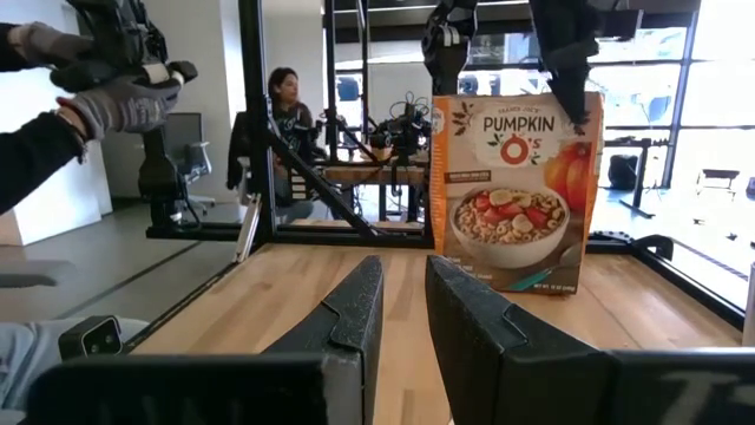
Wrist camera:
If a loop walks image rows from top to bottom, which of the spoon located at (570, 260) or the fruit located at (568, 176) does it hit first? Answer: the fruit
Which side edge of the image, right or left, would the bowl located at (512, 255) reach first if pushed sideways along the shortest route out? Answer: right
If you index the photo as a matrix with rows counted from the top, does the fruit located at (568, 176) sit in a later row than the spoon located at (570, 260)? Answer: no
